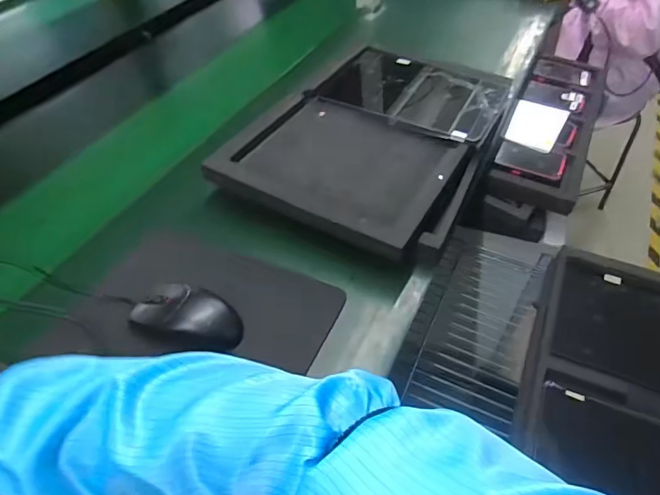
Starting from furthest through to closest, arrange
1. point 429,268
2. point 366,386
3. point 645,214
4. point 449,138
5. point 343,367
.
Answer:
point 645,214 → point 449,138 → point 429,268 → point 343,367 → point 366,386

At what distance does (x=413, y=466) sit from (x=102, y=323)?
413 millimetres

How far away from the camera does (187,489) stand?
279mm

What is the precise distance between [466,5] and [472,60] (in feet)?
0.473

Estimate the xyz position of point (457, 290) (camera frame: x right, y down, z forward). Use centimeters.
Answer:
(21.5, 7.2, 75.7)

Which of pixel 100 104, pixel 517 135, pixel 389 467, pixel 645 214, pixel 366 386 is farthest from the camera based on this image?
pixel 645 214

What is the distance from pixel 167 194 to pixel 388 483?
1.636 ft

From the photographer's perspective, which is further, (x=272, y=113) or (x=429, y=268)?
(x=272, y=113)

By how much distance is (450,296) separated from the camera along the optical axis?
747 mm

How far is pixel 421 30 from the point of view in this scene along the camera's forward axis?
1.398m

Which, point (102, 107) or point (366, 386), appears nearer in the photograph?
point (366, 386)

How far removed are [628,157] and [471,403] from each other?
4.587 ft

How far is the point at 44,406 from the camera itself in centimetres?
30.2

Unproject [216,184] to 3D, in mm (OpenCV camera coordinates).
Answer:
(-149, -84, 660)

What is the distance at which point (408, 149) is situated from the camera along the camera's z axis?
0.646m

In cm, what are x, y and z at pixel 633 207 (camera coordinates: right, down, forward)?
(115.6, -15.4, 163.8)

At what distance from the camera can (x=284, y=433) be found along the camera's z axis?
10.39 inches

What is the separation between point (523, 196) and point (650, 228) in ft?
4.245

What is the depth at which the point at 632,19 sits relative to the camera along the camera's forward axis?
1.036 metres

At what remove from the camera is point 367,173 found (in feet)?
2.030

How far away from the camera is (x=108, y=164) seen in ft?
2.393

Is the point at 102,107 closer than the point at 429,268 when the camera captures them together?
No

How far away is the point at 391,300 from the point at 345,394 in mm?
262
